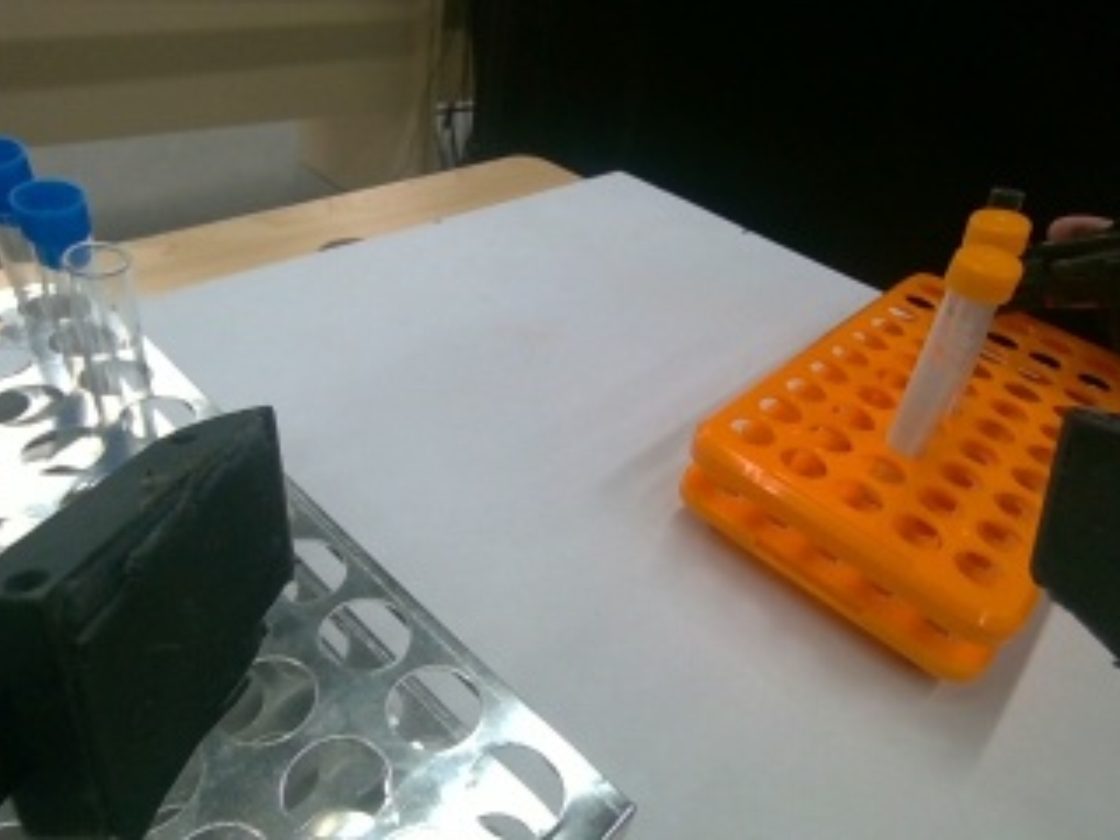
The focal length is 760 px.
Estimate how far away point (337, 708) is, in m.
0.150
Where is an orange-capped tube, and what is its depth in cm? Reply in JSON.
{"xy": [985, 271], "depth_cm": 23.9}
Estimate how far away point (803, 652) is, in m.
0.272
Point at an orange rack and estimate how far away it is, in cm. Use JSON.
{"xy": [897, 533], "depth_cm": 25.6}
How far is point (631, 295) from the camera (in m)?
0.463
